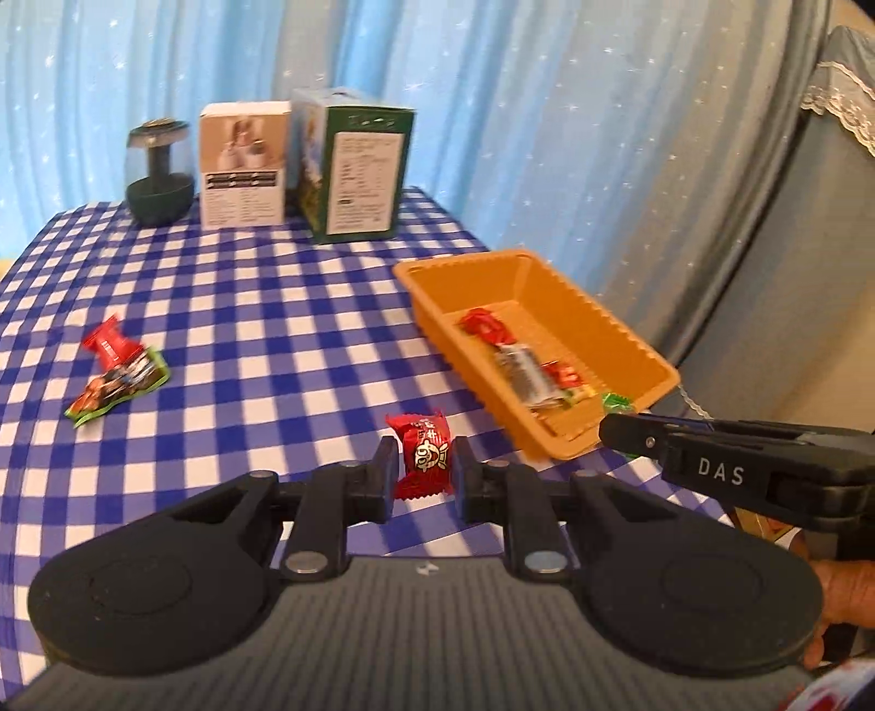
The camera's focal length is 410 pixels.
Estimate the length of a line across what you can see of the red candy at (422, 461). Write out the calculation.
True size ~ 3.2 cm
Edges: (417, 414), (426, 497)
Apparent size = sqrt((426 - 417)**2 + (497 - 414)**2) = 83 px
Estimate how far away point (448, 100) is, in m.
0.731
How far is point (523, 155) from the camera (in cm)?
85.5
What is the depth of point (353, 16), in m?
0.626
